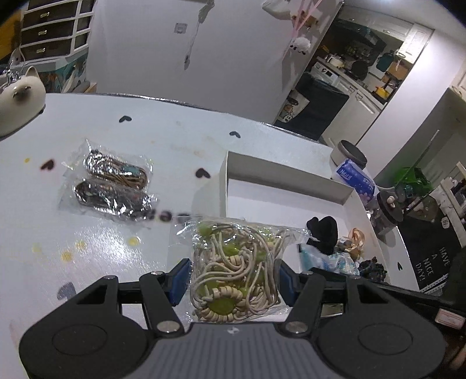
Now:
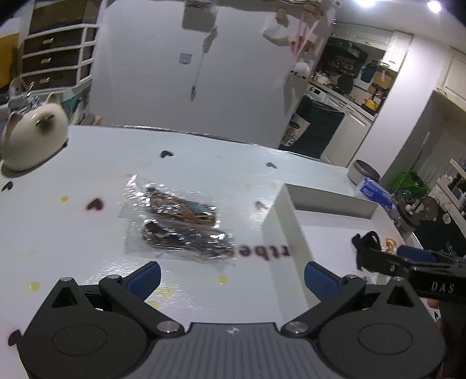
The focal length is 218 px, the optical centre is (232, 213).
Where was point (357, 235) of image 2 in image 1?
[314, 219]
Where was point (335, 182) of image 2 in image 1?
[312, 160]
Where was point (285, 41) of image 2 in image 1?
[286, 15]
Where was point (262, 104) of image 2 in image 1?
[258, 77]
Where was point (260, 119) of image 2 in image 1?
[255, 92]
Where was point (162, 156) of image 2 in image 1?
[120, 121]
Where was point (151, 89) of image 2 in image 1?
[145, 58]
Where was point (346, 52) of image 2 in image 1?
[363, 38]
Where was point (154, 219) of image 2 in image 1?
[86, 179]
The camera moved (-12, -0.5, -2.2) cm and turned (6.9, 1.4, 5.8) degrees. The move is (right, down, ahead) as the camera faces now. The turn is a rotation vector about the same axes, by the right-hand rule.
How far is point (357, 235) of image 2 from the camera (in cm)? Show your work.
Same point in image 1: (314, 219)
Lens distortion: too large to triangulate
Depth ≈ 40.5 cm
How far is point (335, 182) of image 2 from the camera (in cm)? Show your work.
Same point in image 1: (312, 160)
Lens distortion: too large to triangulate
Depth ≈ 60.0 cm
